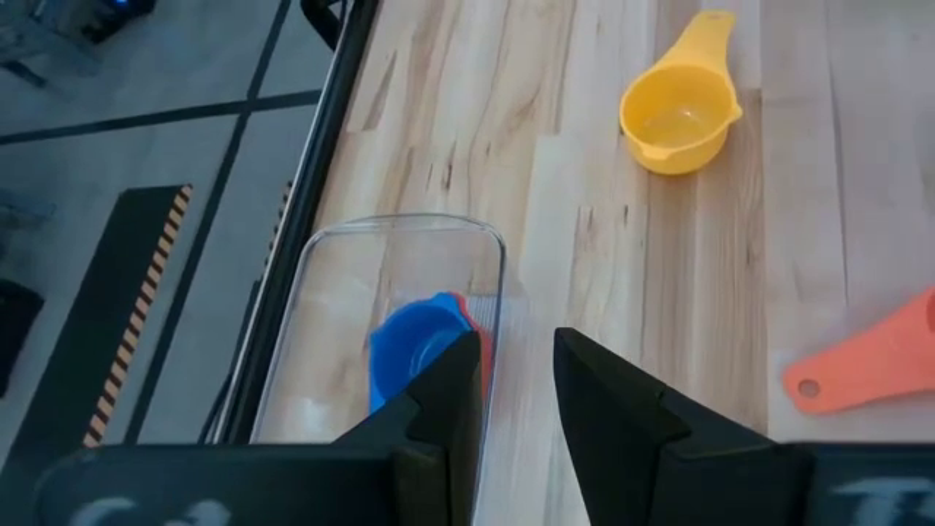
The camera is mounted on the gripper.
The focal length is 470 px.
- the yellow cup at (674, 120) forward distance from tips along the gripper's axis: 29.4 centimetres
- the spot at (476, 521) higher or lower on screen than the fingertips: Lower
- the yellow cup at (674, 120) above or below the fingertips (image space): Above
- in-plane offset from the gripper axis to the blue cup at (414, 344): Left by 5.4 centimetres, down by 12.0 centimetres
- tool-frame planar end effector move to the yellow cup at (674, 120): Right by 14.9 centimetres, up by 3.8 centimetres
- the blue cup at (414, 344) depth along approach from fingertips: 21.9 centimetres
